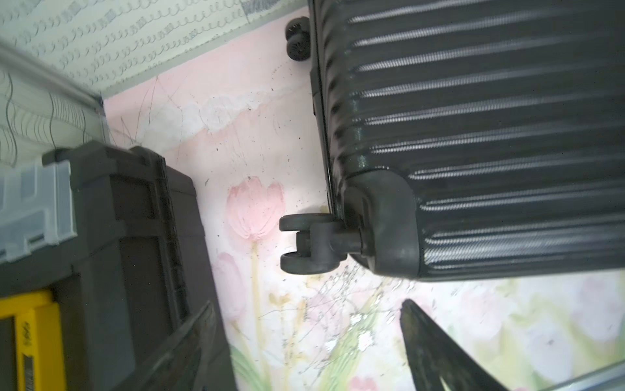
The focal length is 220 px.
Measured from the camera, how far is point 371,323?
13.31 inches

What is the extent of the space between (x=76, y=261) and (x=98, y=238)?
26mm

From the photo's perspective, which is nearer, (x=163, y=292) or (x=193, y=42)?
(x=163, y=292)

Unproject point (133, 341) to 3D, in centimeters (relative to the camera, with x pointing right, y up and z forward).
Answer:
(-17.1, -13.7, 21.2)

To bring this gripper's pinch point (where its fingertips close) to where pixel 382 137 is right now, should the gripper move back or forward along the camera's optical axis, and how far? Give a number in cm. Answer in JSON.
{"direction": "forward", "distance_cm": 6.3}

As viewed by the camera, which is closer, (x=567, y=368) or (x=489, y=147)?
(x=489, y=147)

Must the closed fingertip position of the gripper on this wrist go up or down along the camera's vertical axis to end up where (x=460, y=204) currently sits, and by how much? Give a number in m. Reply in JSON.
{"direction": "up", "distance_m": 0.042}

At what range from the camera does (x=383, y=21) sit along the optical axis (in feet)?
0.56

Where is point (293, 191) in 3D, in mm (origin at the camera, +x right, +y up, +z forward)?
(-29, -1, 390)

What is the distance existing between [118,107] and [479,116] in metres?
0.63

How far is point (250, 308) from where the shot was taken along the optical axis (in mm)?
364

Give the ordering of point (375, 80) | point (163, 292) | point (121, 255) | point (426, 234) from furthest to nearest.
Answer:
point (163, 292) > point (121, 255) > point (375, 80) > point (426, 234)

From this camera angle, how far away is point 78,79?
0.44 metres

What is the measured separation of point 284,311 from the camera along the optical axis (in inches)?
14.03

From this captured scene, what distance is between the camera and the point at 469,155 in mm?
147

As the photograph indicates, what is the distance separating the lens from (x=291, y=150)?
1.326 feet

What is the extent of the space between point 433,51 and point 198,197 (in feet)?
1.33

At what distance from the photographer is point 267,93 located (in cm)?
43.2

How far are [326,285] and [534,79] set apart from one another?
323 mm

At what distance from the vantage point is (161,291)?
260 millimetres

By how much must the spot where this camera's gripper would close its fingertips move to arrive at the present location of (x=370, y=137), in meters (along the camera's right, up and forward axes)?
(0.044, 0.087, 0.064)

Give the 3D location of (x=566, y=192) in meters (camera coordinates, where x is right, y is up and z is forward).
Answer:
(0.160, -0.001, 0.136)

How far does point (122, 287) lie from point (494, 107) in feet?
1.17

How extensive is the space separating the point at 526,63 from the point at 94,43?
2.040 feet

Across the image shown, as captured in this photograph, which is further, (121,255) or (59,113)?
(59,113)

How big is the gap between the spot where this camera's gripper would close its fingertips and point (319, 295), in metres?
0.28

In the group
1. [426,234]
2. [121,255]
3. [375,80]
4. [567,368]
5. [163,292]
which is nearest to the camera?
[426,234]
